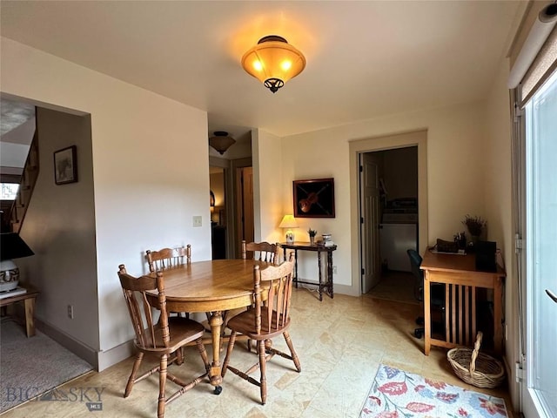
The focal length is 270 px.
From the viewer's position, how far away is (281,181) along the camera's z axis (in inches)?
176

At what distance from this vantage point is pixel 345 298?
383 centimetres

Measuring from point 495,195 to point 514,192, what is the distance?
0.87 meters

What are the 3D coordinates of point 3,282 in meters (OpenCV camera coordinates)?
(-2.88, 0.77, 2.88)

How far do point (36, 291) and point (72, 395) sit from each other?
5.15 feet

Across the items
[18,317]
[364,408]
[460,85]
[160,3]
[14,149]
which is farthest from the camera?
[14,149]

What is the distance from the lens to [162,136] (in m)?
2.75

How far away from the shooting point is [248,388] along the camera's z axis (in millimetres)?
1962

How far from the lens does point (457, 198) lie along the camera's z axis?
3211 mm

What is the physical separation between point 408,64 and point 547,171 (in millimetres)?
1288

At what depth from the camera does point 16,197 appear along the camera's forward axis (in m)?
3.43

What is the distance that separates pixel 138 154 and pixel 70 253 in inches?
43.1

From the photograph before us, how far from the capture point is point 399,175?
556 cm

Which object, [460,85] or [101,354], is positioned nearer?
[101,354]

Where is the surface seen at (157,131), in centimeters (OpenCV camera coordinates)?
(-120, -76, 270)

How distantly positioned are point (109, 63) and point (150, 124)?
0.62 m

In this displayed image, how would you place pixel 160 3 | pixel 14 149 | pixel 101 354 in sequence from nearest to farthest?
pixel 160 3, pixel 101 354, pixel 14 149

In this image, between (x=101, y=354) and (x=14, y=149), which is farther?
(x=14, y=149)

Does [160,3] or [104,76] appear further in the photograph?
[104,76]

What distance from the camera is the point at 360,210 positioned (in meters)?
3.96

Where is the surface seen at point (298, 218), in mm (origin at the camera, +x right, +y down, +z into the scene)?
(312, 146, 4363)

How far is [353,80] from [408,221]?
3.33m

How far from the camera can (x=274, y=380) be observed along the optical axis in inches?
80.6
